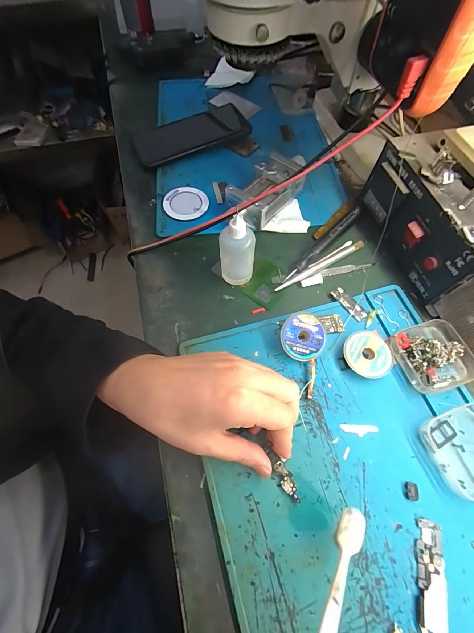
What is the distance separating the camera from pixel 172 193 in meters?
0.361

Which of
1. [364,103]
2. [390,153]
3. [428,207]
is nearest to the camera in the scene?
[428,207]

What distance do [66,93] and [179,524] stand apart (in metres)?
1.116

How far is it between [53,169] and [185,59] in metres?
0.963

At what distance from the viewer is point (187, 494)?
0.730 feet

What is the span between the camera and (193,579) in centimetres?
19.9

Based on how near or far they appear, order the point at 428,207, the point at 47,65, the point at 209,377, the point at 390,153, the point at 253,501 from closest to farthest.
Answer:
the point at 209,377, the point at 253,501, the point at 428,207, the point at 390,153, the point at 47,65

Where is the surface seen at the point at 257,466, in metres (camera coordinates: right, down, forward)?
(0.016, 0.118, 0.219)

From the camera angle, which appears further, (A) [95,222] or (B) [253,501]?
(A) [95,222]

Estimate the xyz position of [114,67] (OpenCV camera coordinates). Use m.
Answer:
(-0.227, -0.459, 0.515)

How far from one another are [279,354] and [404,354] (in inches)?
4.63

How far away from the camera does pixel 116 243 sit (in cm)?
127.0

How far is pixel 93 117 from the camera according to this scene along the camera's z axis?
0.816 meters

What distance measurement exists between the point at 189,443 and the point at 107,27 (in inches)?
34.68

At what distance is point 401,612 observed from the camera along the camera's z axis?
193 millimetres

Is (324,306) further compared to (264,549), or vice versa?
(324,306)

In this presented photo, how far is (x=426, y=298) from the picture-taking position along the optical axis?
287 mm

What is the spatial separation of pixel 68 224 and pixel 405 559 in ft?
4.632

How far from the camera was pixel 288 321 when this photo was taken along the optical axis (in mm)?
268

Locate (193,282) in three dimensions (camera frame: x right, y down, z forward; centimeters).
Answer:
(-4.9, -3.8, 31.4)

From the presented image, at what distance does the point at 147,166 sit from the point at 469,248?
383mm

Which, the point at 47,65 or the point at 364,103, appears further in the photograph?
the point at 47,65

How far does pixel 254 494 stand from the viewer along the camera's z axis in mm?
223
